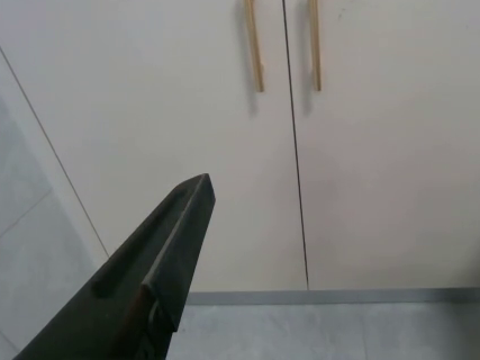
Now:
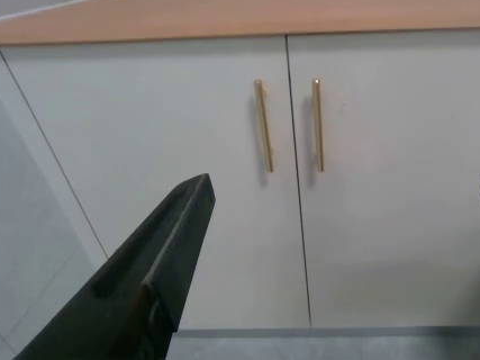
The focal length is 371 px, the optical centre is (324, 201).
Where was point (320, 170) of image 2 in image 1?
[317, 90]
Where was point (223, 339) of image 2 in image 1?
[213, 307]
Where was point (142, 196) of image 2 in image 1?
[118, 127]
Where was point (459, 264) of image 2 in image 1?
[471, 213]
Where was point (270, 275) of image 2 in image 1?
[262, 226]
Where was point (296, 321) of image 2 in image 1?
[291, 282]
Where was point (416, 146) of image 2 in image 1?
[425, 63]
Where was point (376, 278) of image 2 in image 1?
[379, 230]
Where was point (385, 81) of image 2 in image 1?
out of view
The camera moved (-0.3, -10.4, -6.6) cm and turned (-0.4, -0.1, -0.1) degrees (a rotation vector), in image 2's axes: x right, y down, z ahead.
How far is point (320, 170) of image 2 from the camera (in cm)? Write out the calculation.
Match in image 1: (317, 90)
Lens distortion: small
With the camera's turn undone = (317, 90) rotated by (0.4, 0.1, 0.1) degrees = (318, 87)
Shift in y = 87 − 170 = -83 px
Pixels from centre = 87 − 201 = -114 px
Depth = (focal length × move down − pixels from centre × move ahead) ÷ shift = (371 × (-10.4) − (-114) × (-6.6)) ÷ (-83) = (-3858.4 − 752.4) ÷ (-83) = -4610.8 ÷ (-83) = 55.6 cm
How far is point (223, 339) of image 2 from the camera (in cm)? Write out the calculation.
Match in image 1: (213, 307)
Lens distortion: small
With the camera's turn undone = (213, 307) rotated by (0.4, 0.1, 0.1) degrees = (214, 304)
Shift in y = 304 − 339 = -35 px
Pixels from centre = 304 − 201 = 103 px
Depth = (focal length × move down − pixels from centre × move ahead) ÷ shift = (371 × (-10.4) − 103 × (-6.6)) ÷ (-35) = (-3858.4 − (-679.8)) ÷ (-35) = -3178.6 ÷ (-35) = 90.8 cm
